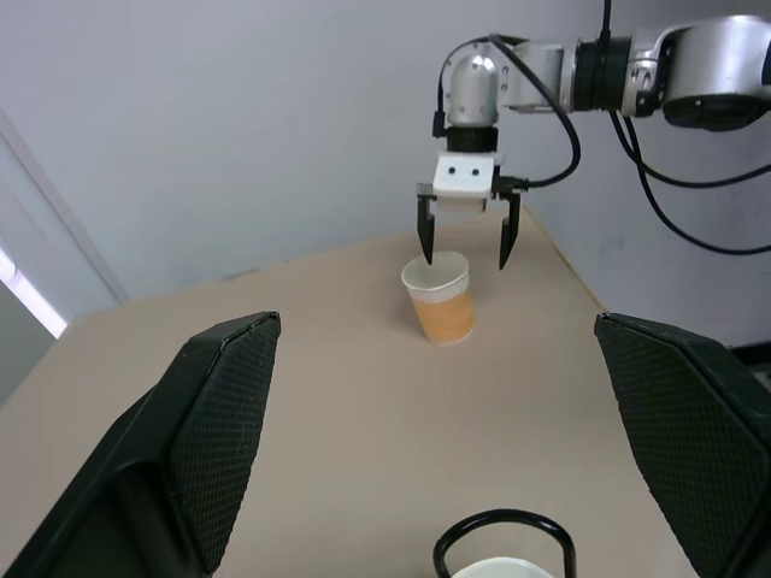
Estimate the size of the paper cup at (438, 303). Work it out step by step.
Actual span ≈ 9.1 cm
Edges: (433, 257), (443, 343)
Span in pixels = √((443 − 433)² + (343 − 257)²) = 87 px
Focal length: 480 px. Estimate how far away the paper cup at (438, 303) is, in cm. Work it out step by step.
Distance from the camera = focal length × actual span / span in pixels = 480 × 9.1 / 87 = 50.2 cm
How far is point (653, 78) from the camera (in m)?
0.372
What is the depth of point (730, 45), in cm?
33.4
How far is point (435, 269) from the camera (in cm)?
50.2
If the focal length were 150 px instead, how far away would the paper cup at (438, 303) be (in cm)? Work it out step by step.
Distance from the camera = focal length × actual span / span in pixels = 150 × 9.1 / 87 = 15.7 cm
